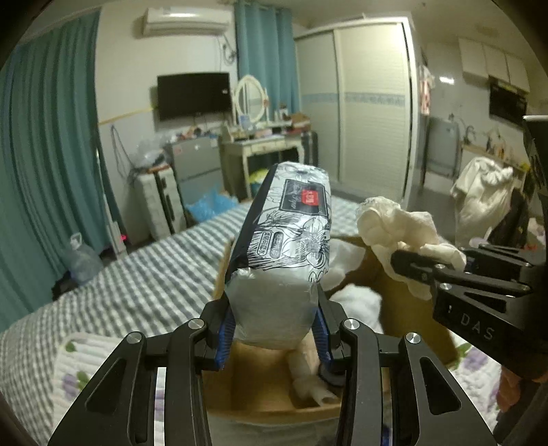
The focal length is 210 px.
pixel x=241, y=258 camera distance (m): 0.087
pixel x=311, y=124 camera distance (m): 2.334
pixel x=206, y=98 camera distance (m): 1.599
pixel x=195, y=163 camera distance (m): 1.492
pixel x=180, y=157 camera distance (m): 1.384
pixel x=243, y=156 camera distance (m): 1.710
